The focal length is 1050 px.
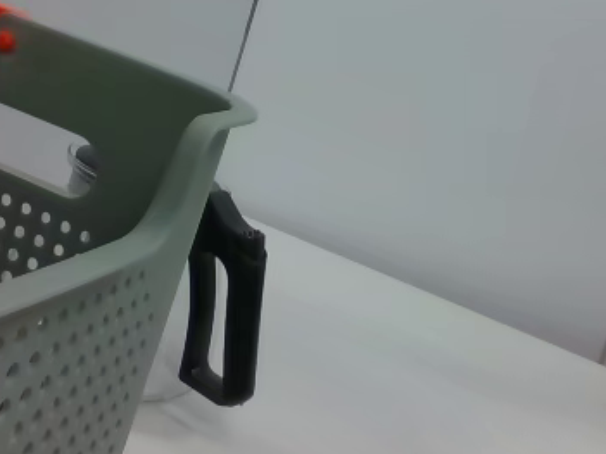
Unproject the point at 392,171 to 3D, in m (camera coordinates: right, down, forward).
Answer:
(0.082, -0.051, 0.959)

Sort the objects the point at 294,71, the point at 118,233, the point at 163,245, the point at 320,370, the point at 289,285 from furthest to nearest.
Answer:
the point at 294,71
the point at 289,285
the point at 320,370
the point at 118,233
the point at 163,245

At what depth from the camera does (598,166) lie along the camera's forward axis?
35.41 inches

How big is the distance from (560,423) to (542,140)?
0.889 ft

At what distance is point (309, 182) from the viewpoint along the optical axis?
38.93 inches

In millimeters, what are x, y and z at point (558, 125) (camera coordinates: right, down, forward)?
(218, -87, 903)

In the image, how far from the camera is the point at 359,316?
0.824 m

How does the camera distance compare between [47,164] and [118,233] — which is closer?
[118,233]

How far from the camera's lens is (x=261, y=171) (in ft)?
3.291

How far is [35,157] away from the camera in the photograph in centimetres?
73.4

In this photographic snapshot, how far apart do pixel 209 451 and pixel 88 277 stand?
288 millimetres

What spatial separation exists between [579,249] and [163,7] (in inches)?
16.11

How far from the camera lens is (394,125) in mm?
950

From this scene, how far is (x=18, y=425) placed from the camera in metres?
0.285

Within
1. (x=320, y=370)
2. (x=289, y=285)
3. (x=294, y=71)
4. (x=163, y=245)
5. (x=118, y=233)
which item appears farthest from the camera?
(x=294, y=71)

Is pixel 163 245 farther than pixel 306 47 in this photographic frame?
No

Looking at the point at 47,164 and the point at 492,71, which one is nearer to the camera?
the point at 47,164

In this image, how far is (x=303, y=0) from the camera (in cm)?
95.2

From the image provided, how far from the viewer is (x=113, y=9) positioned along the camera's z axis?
0.777 metres

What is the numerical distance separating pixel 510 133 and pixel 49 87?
1.876 ft

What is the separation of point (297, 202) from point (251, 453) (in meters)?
0.461

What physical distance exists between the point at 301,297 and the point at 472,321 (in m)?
0.165

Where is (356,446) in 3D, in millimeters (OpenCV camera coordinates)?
(30, 124, 607)
